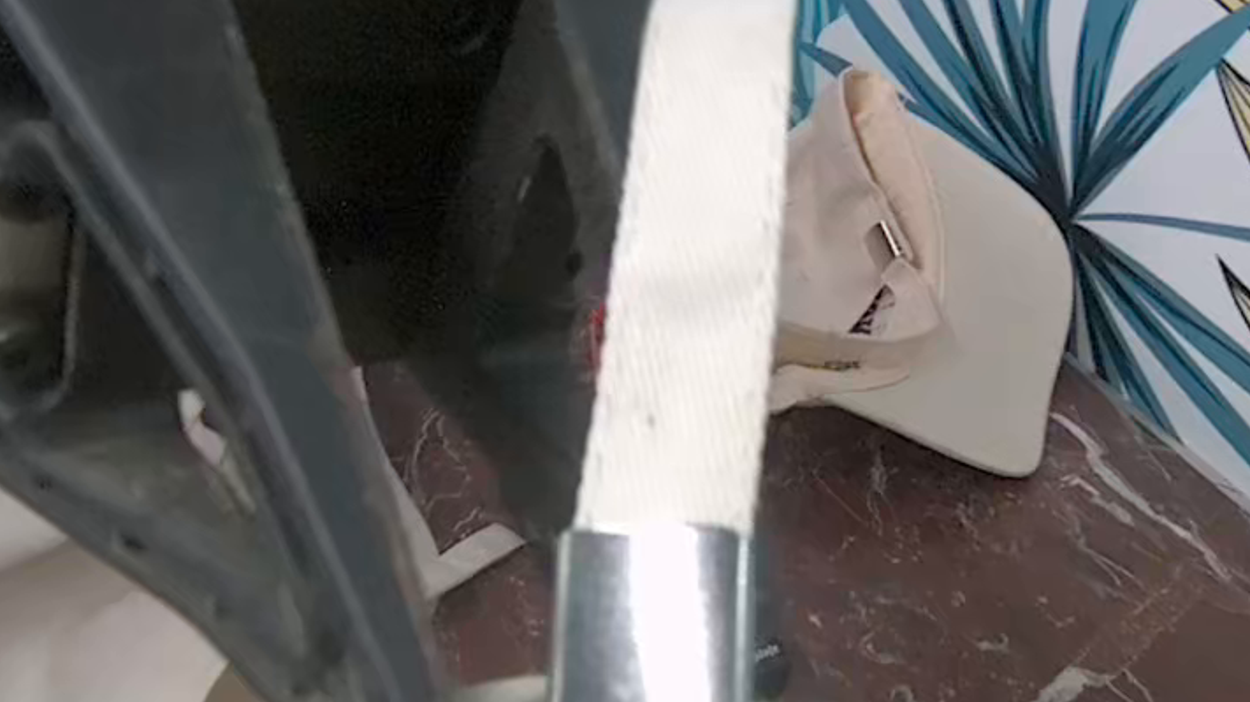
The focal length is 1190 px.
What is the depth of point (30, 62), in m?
0.104
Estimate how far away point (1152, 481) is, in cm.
59.3
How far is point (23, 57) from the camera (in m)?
0.104
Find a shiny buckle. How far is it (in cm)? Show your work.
Pixel: (656, 662)
Endpoints: (553, 657), (751, 669)
Apparent size = sqrt((751 - 553)**2 + (669 - 657)**2) = 198 px
True size ~ 1.6 cm
Depth = focal length * true size / apparent size = 1190 * 1.6 / 198 = 9.6 cm
